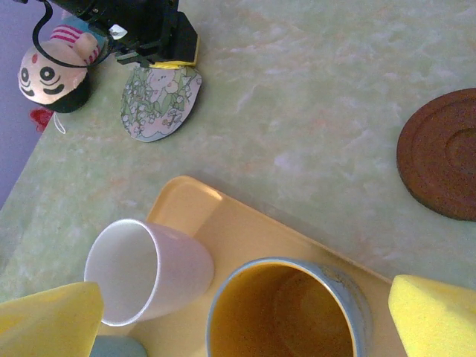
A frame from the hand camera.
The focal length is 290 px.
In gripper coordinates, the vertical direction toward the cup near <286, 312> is down.
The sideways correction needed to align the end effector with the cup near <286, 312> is 3.9 cm right.
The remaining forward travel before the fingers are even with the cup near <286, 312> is 11.1 cm.
